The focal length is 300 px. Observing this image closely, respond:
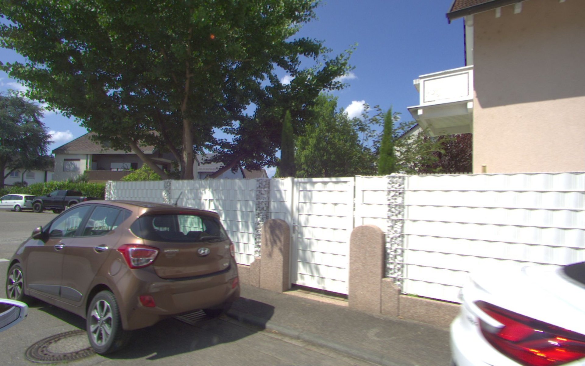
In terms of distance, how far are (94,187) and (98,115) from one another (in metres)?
26.5

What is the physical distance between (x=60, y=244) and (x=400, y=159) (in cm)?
588

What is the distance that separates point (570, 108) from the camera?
5.33 m

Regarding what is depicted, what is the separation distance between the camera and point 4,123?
32.4 metres

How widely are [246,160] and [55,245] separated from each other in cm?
732

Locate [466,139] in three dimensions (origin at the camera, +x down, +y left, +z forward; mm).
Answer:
(-2156, -7878, 13589)

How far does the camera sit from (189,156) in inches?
331

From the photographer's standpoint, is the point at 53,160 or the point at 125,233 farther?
the point at 53,160

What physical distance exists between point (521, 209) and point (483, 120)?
10.1 ft

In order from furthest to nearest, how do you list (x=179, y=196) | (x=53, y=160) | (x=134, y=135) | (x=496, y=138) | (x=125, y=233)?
(x=53, y=160) → (x=134, y=135) → (x=179, y=196) → (x=496, y=138) → (x=125, y=233)

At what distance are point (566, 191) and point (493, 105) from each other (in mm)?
3157

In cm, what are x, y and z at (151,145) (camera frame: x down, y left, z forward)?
(-135, 461, 979)

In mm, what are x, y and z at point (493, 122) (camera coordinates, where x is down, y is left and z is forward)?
(-1262, -3979, 5935)

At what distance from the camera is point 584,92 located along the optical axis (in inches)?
206

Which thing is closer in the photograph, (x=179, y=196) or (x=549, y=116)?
(x=549, y=116)

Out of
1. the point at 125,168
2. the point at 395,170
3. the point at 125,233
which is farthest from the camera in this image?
the point at 125,168

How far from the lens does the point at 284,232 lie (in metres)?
5.17

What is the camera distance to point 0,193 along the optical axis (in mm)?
32092

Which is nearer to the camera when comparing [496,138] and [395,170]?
[395,170]

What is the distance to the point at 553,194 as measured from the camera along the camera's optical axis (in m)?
3.43

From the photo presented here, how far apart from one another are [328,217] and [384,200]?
968 millimetres

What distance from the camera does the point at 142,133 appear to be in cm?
880

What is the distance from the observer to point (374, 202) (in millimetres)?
4618
